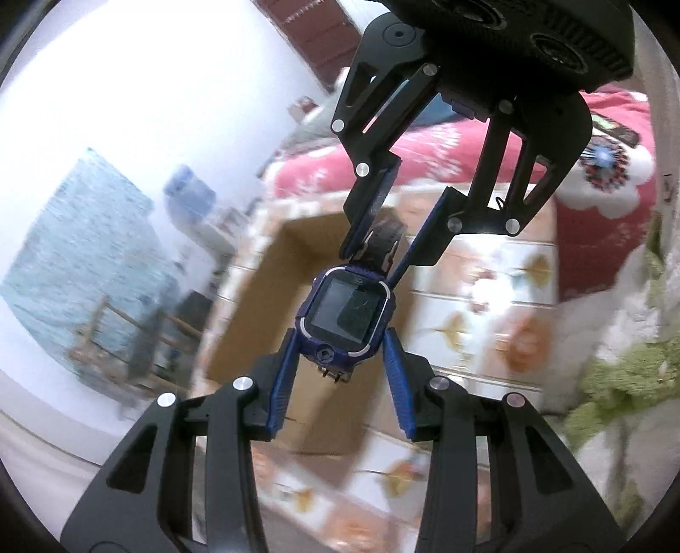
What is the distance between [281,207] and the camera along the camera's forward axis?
708mm

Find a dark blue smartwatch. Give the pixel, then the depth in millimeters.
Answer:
(347, 312), 120 millimeters

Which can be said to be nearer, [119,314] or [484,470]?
[484,470]

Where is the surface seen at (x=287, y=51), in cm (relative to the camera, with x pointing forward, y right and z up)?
(211.4, -60.2, 245.7)

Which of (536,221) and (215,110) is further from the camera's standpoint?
(215,110)

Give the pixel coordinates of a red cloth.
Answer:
[595,238]

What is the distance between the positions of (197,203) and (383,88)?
5.932 ft

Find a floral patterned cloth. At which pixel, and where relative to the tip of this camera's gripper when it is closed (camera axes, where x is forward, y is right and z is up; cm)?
(489, 306), offset (17.3, 19.6, -1.3)

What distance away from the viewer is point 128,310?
134.0 cm

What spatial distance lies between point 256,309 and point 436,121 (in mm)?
579

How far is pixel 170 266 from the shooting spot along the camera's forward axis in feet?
5.236

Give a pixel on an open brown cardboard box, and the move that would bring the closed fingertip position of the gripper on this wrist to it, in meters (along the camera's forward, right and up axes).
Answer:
(272, 297), offset (0.301, -0.117, -0.012)

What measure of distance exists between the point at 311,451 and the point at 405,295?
0.866 feet

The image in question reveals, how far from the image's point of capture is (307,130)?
77.5 centimetres

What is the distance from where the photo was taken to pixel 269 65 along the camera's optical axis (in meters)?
1.981

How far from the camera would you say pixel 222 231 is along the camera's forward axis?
1.717m

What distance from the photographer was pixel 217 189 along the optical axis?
1.831 metres

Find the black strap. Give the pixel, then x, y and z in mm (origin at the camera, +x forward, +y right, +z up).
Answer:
[383,238], at (129, 21, 16)

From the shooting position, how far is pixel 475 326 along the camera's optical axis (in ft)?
0.982

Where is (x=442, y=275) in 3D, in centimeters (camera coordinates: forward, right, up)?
(36.9, 15.1, -0.7)

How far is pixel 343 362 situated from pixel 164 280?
1.930 meters
